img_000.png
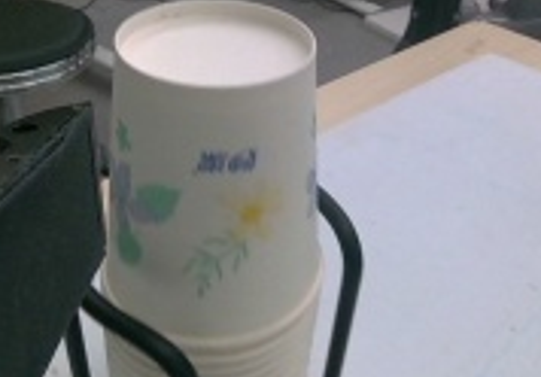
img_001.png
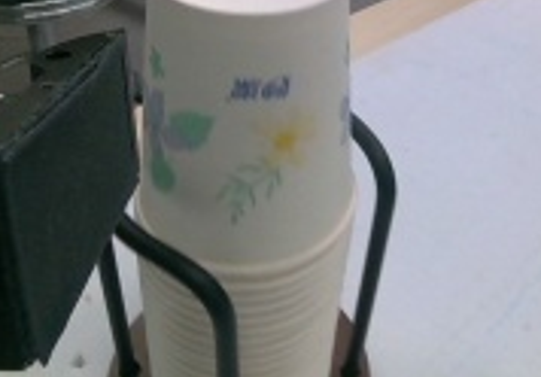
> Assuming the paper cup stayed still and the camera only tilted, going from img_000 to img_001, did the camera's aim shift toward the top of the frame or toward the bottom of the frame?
Toward the bottom of the frame.
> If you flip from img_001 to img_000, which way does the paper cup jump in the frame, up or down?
Down.
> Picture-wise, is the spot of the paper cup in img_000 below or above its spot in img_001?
Below.
